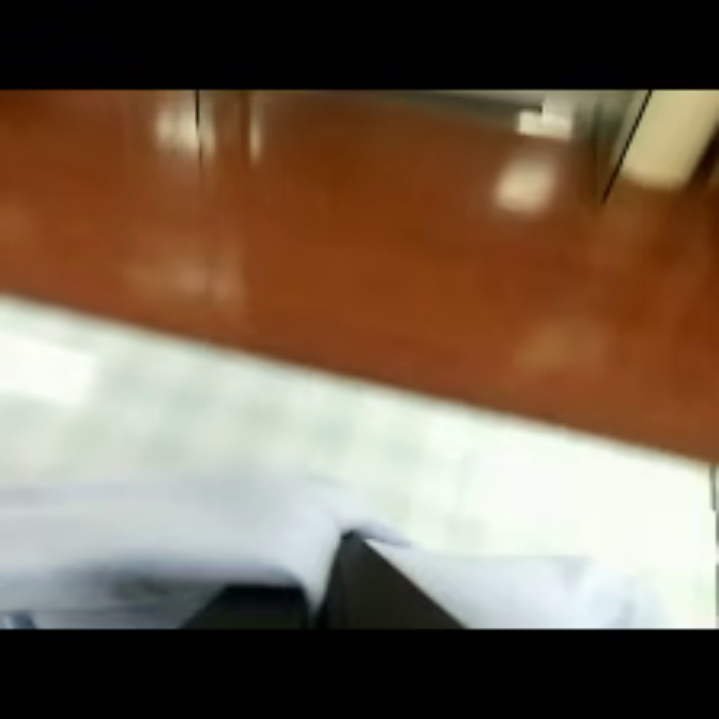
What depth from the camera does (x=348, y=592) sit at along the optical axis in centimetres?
15.6

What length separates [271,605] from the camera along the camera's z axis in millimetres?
141

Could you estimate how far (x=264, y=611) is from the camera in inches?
5.43

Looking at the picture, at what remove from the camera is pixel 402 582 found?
0.502 ft

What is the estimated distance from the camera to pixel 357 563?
16.7 centimetres

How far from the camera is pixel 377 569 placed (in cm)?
16.0
